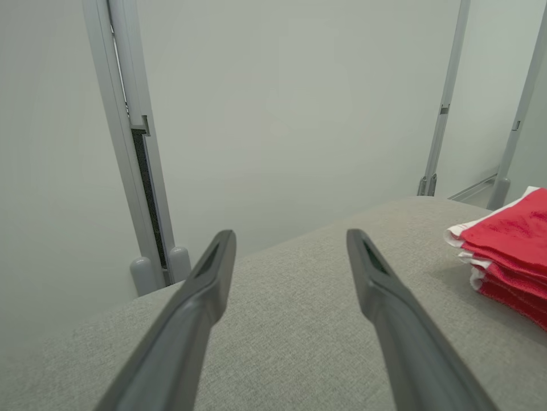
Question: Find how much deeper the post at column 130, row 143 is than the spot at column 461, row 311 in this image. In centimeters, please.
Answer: 28.1 cm

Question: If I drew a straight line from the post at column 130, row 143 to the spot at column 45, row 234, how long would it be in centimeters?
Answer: 20.1 cm

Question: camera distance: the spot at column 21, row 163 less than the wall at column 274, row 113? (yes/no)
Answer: yes

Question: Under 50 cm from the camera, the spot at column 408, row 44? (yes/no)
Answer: no

